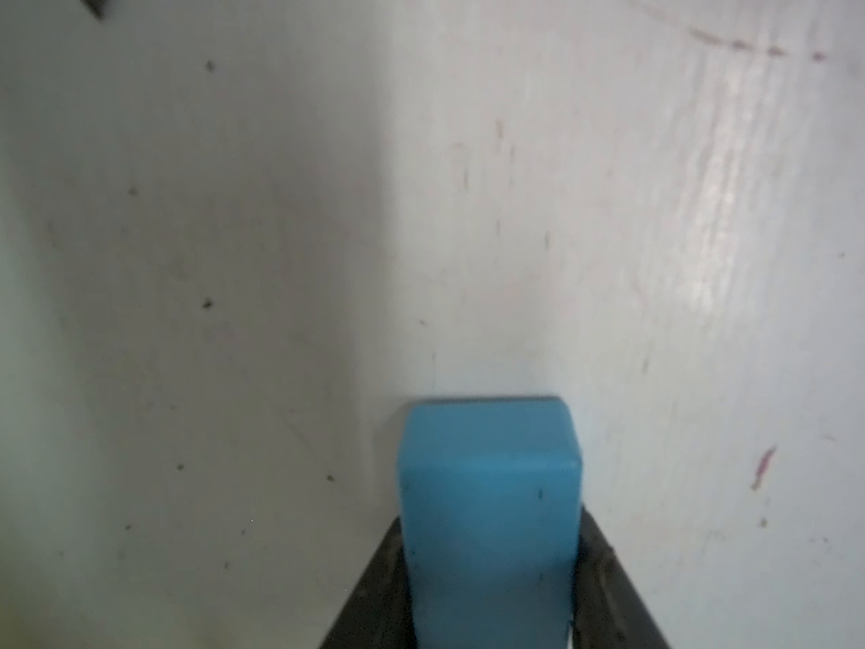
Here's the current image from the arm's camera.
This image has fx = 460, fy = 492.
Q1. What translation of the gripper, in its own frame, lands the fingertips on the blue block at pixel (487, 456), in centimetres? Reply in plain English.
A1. Looks like 0.1 cm to the left, 3.3 cm up and 1.1 cm back.

